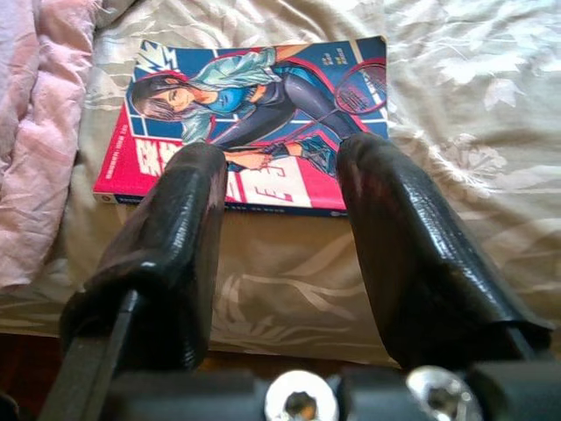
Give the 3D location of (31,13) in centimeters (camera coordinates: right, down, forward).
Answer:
(-20.9, -16.3, 29.1)

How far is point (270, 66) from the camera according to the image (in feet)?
0.942

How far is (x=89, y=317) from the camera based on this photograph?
64 mm

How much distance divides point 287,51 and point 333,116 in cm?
7.7

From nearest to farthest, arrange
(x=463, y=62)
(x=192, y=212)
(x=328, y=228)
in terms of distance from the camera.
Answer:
(x=192, y=212) → (x=328, y=228) → (x=463, y=62)

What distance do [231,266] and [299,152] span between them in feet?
0.311

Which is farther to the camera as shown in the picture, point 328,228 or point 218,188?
point 328,228

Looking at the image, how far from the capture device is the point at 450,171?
0.252 metres

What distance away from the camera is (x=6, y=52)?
0.877 feet

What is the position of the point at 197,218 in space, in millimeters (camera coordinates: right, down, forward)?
(-15, 2, 64)

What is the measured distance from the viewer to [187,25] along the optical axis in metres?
0.336

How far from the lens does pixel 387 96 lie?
0.860 ft

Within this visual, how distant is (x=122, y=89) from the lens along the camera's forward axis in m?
0.296

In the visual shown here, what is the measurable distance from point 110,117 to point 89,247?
0.350ft

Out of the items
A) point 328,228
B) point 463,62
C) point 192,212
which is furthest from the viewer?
point 463,62

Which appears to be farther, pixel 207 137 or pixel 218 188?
pixel 207 137

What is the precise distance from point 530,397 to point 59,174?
0.973 feet

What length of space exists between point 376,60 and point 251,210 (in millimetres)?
153

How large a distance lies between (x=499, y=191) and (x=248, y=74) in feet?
0.689

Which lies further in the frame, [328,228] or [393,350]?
[328,228]

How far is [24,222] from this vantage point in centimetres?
24.6

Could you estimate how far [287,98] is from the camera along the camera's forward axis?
27.2 centimetres

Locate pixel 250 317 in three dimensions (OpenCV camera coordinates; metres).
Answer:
(-0.022, 0.083, 0.263)
